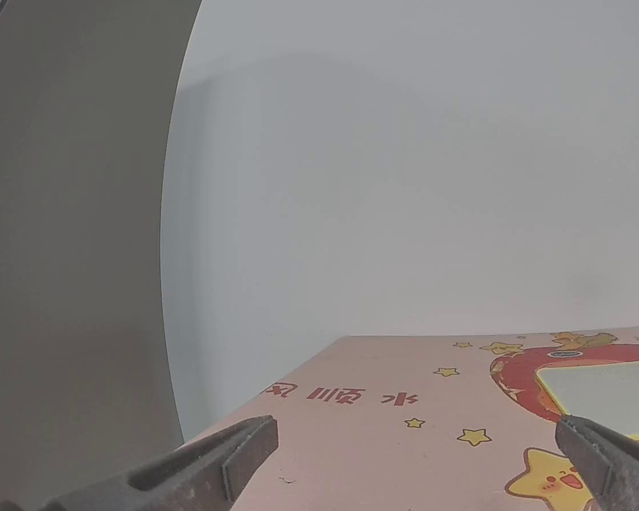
In the real scene, the surface at 480,63 and the surface at 421,37 are separated by 169 mm, point to point.
The surface at 312,330 and the surface at 388,313 are 190 mm apart.
Between the surface at 343,485 and the surface at 480,63, the nearer to the camera turns out to be the surface at 343,485.
From the camera's viewpoint, the closer of the surface at 388,313 and the surface at 390,420 is the surface at 390,420.
Along the camera's viewing axis, the surface at 499,301 is 563 mm out.
Relative to the camera, the surface at 421,37 sits at a depth of 654 mm.
Going straight from the surface at 390,420 to the surface at 499,301 covers 440 mm.
The surface at 312,330 is at a depth of 718 mm.
